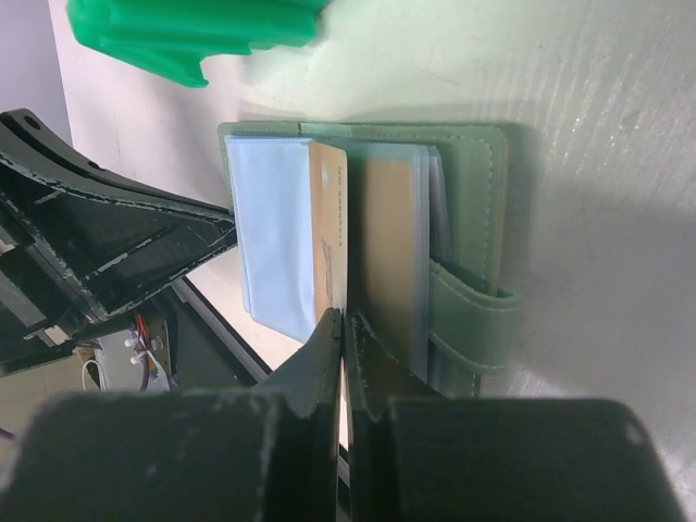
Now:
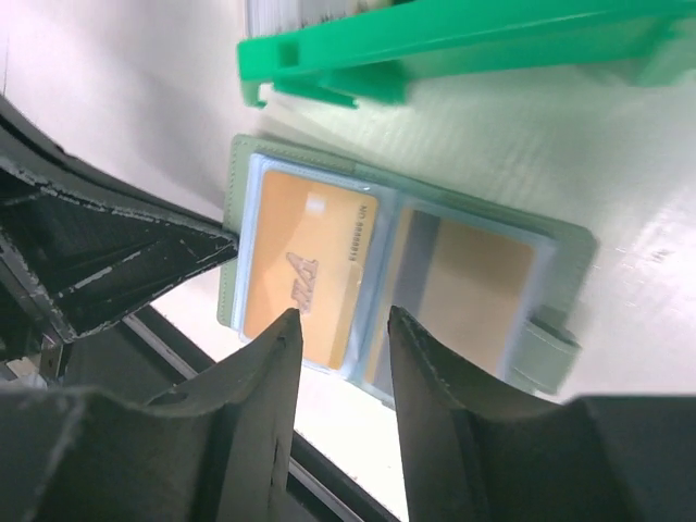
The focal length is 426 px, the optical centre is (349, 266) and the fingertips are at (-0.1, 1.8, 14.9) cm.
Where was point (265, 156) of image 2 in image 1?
[235, 135]
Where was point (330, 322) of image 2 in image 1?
[310, 291]
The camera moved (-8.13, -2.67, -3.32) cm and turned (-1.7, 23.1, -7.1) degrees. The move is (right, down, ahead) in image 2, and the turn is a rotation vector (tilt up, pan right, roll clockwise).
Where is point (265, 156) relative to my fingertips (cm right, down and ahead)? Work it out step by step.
Same point in image 1: (235, 135)
Lens distortion: small
Without the rotation = (235, 135) rotated by (1.7, -23.1, 7.1) degrees = (37, 62)
Shift in x = 37 − 265 = -228 px
Pixels from centre = 37 − 349 = -312 px
Depth = (focal length × move right − pixels from centre × move ahead) ÷ shift = (426 × (-8.13) − (-312) × (-3.32)) ÷ (-228) = (-3463.38 − 1035.84) ÷ (-228) = -4499.22 ÷ (-228) = 19.7 cm
Right of the camera = (x − centre x) × depth ÷ focal length = (265 − 349) × 19.7 ÷ 426 = -3.9 cm
Down from the camera = (y − centre y) × depth ÷ focal length = (156 − 266) × 19.7 ÷ 426 = -5.1 cm
From the fingertips = (right, down, depth) − fingertips = (-3.9, -5.1, 19.7) − (-0.1, 1.8, 14.9) = (-3.8, -6.9, 4.8) cm
Would closing now pinch that exact spot? no
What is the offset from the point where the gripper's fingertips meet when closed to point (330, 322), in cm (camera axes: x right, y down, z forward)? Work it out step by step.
Same point in image 1: (310, 291)
Lens distortion: small
Without the rotation = (310, 291) rotated by (1.7, -23.1, 7.1) degrees = (117, 263)
Shift in x = 117 − 330 = -213 px
Pixels from centre = 117 − 349 = -232 px
Depth = (focal length × move right − pixels from centre × move ahead) ÷ shift = (426 × (-8.13) − (-232) × (-3.32)) ÷ (-213) = (-3463.38 − 770.24) ÷ (-213) = -4233.62 ÷ (-213) = 19.9 cm
Right of the camera = (x − centre x) × depth ÷ focal length = (330 − 349) × 19.9 ÷ 426 = -0.9 cm
Down from the camera = (y − centre y) × depth ÷ focal length = (322 − 266) × 19.9 ÷ 426 = 2.6 cm
From the fingertips = (right, down, depth) − fingertips = (-0.9, 2.6, 19.9) − (-0.1, 1.8, 14.9) = (-0.8, 0.8, 5.0) cm
Would closing now pinch that exact spot? no
